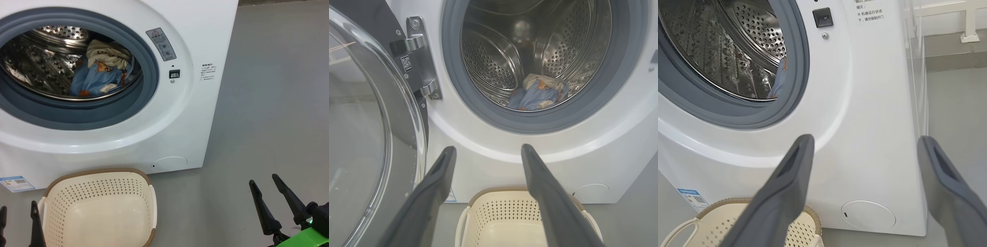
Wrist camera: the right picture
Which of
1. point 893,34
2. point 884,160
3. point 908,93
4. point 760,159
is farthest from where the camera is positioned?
point 760,159

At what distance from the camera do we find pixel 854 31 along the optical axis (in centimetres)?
29.1

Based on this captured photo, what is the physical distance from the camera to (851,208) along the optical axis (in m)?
0.507

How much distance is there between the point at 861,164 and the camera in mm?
425

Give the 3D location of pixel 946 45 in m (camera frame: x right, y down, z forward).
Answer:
(0.509, -0.317, 0.986)

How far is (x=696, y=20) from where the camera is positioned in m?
0.666

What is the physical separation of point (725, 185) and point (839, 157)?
301mm

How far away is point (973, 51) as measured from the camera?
0.899 m

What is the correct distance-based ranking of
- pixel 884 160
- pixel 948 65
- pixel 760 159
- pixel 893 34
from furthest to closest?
pixel 948 65 → pixel 760 159 → pixel 884 160 → pixel 893 34

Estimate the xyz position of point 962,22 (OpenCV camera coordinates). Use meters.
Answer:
(0.576, -0.413, 0.969)

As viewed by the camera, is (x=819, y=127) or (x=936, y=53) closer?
(x=819, y=127)

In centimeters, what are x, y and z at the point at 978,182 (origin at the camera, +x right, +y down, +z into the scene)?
(36.3, 13.9, 57.4)

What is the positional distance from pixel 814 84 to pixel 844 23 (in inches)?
4.16

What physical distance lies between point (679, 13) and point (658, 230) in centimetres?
57.6

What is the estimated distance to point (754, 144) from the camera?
509mm

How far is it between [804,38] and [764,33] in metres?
0.442

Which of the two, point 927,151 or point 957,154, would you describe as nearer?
point 927,151

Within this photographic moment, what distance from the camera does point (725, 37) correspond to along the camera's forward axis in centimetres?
73.2

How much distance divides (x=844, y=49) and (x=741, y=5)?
50.5cm

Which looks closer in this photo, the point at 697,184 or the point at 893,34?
the point at 893,34

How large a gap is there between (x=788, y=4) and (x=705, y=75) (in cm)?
32.1

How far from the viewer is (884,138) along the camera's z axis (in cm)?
37.6

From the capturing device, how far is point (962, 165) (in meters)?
0.624
